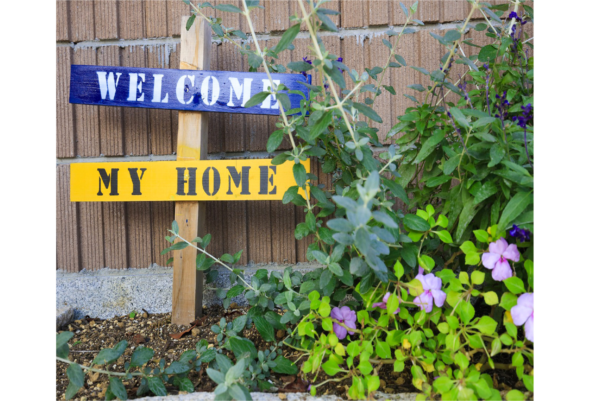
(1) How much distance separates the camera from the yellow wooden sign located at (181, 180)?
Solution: 68.0 cm
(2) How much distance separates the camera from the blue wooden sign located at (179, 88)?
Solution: 68.1 cm
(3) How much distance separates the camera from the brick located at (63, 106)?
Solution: 77.0 cm
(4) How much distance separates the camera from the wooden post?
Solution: 68.8 cm
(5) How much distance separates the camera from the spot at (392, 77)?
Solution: 72.5 cm
